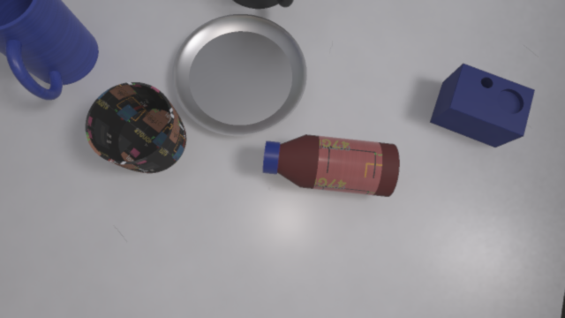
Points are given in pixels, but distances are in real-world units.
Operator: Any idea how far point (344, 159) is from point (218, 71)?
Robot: 6.5 inches.
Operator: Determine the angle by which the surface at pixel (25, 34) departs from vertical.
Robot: 0 degrees.
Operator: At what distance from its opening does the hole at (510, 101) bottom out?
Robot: 0.2 inches.
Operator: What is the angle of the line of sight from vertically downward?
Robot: 14 degrees.
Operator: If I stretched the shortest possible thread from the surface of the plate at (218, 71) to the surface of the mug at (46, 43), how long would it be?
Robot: 3.3 inches.
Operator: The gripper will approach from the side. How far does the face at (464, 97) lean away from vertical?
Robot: 90 degrees.
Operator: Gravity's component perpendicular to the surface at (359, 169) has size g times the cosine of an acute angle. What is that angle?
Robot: 18 degrees.
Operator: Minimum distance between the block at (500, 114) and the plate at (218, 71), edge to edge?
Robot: 5.3 inches.
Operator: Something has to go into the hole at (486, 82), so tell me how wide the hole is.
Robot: 0.5 inches.
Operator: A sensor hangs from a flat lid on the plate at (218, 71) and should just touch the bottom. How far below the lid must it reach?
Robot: 0.4 inches.
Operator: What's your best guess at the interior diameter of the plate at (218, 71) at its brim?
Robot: 5.3 inches.
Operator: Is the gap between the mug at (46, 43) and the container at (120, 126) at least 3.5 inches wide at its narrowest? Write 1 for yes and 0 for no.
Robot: 0
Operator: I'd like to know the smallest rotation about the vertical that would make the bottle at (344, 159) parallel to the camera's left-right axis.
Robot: 6 degrees.
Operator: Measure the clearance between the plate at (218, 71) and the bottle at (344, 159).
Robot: 0.6 inches.
